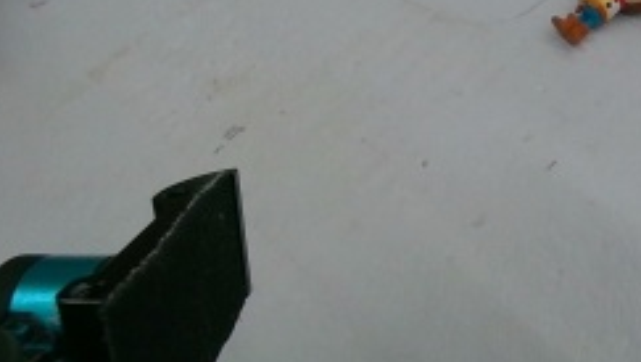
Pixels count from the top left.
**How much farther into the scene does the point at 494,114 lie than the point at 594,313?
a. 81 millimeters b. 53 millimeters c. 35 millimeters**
b

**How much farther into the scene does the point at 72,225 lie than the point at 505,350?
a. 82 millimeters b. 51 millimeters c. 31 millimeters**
a

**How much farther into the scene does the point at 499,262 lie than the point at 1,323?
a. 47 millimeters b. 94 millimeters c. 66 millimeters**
b

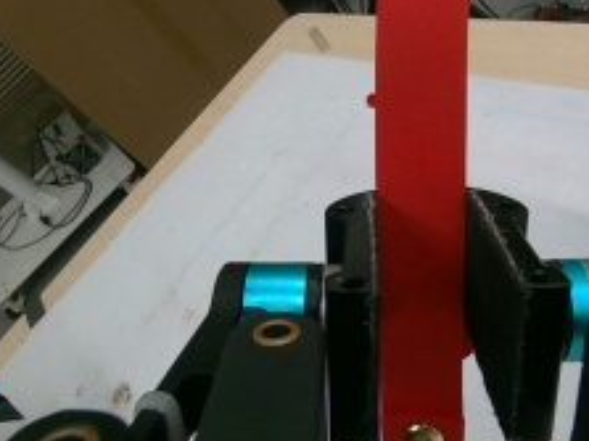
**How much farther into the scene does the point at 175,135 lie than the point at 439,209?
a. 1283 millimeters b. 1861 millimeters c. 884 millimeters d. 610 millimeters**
b

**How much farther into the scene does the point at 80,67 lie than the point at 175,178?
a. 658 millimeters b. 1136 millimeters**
b

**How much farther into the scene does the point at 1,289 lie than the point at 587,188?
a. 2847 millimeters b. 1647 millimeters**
b

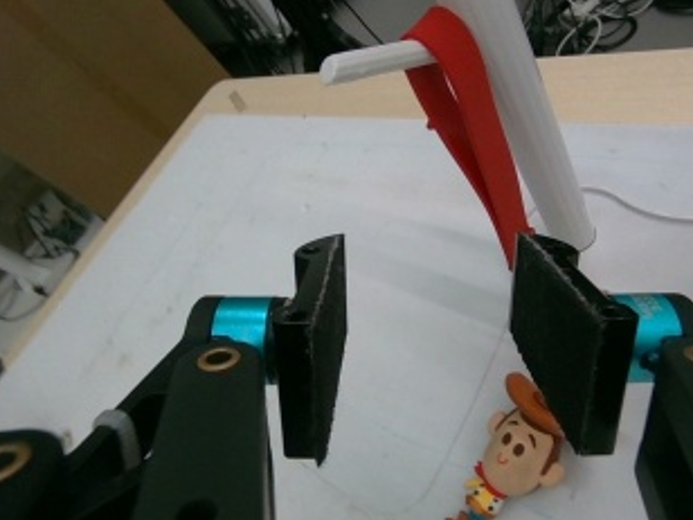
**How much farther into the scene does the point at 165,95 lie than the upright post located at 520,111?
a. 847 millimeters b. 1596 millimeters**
b

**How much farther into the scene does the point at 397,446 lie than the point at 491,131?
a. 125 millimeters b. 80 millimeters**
b

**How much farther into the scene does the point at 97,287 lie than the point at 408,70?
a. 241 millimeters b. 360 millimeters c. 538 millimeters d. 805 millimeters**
b

